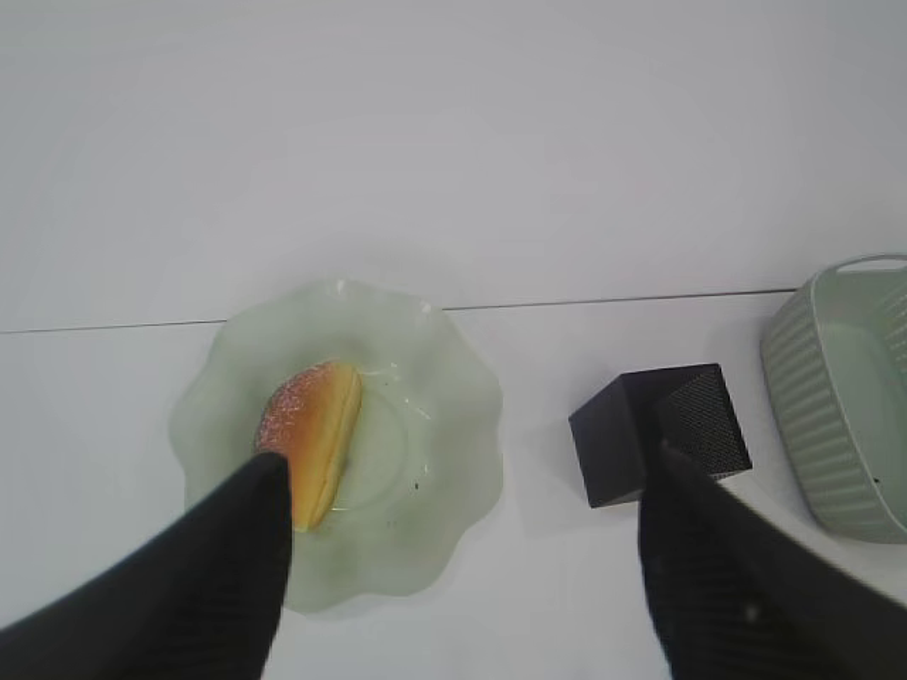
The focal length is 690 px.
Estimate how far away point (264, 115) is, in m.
0.618
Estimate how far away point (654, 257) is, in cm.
63.1
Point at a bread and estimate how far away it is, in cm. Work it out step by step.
Position in the image: (313, 435)
Endpoints: (258, 429), (348, 454)
Size in the image = sqrt((348 - 258)^2 + (454 - 429)^2) = 93 px
Physical size: about 6.2 cm
Distance from the camera = focal length * physical size / size in the image = 690 * 6.2 / 93 = 46.0 cm
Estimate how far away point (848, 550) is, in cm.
55.2
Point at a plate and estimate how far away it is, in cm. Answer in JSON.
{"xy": [438, 424], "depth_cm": 52.1}
